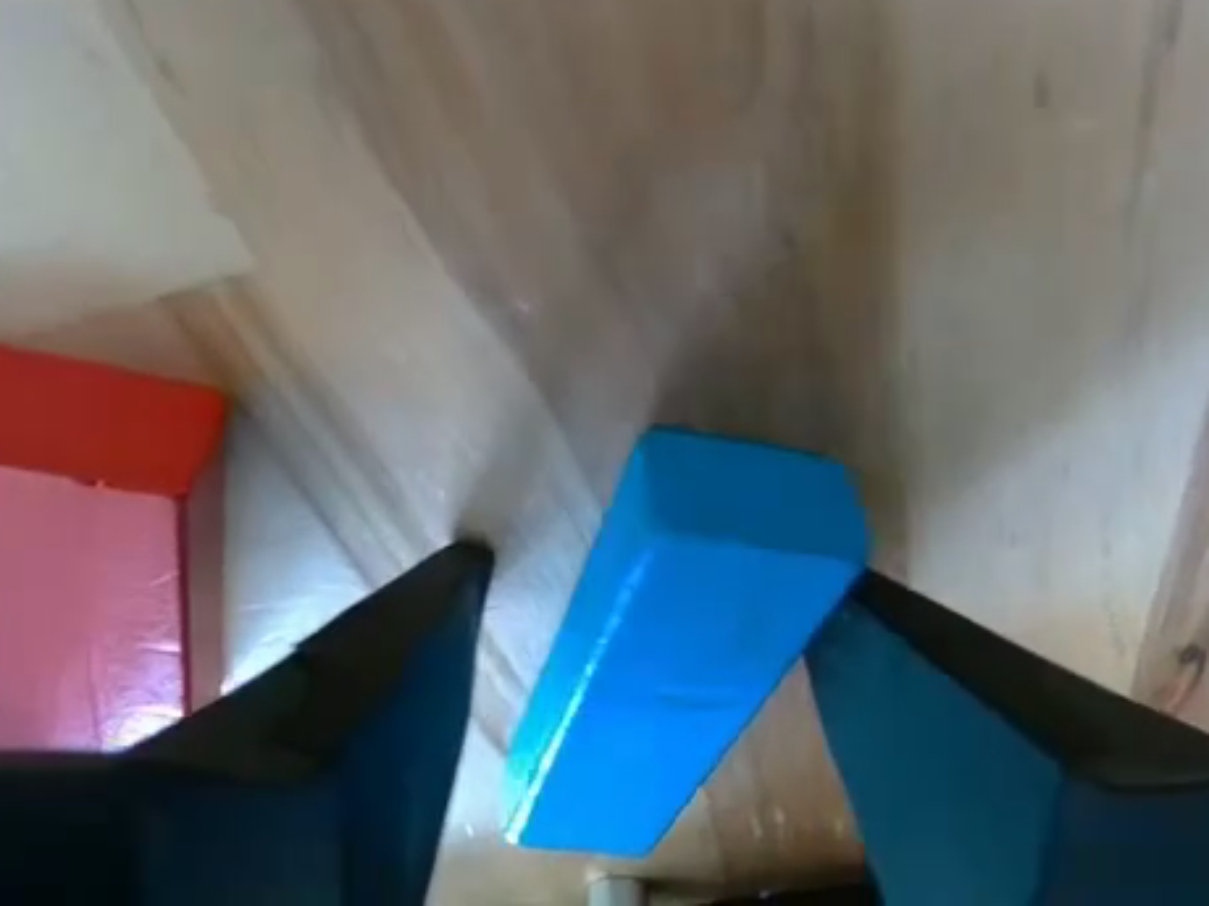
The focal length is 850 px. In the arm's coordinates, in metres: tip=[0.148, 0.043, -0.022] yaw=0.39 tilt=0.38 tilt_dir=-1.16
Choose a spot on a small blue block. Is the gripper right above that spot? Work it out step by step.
Small blue block: at (731, 547)
Where the gripper would land: (655, 589)
Gap right in the image: about 0.004 m
Gap up in the image: about 0.028 m
Image right, in the arm's axes = (cos(yaw), sin(yaw)) = (cos(0.39), sin(0.39)) = (0.925, 0.380)
Image up, in the arm's axes = (-sin(yaw), cos(yaw)) = (-0.380, 0.925)
Move = gap right * image right + gap up * image up = 0.004 * (0.925, 0.380) + 0.028 * (-0.380, 0.925) = (-0.007, 0.027) m
New position = tip + move = (0.148, 0.043) + (-0.007, 0.027) = (0.141, 0.070) m
Distance to move = sqrt((-0.007)^2 + 0.027^2) = 0.028 m
Lined up (within 0.02 m)? 0.028 >= 0.02, so no
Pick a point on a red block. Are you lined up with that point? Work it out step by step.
Red block: at (24, 460)
Where the gripper would land: (655, 589)
Gap right in the image: about -0.058 m
Gap up in the image: about 0.038 m
Image right, in the arm's axes = (cos(yaw), sin(yaw)) = (cos(0.39), sin(0.39)) = (0.925, 0.380)
Image up, in the arm's axes = (-sin(yaw), cos(yaw)) = (-0.380, 0.925)
Move = gap right * image right + gap up * image up = -0.058 * (0.925, 0.380) + 0.038 * (-0.380, 0.925) = (-0.068, 0.013) m
New position = tip + move = (0.148, 0.043) + (-0.068, 0.013) = (0.080, 0.056) m
Distance to move = sqrt((-0.068)^2 + 0.013^2) = 0.069 m
Lined up (within 0.02 m)? 0.069 >= 0.02, so no
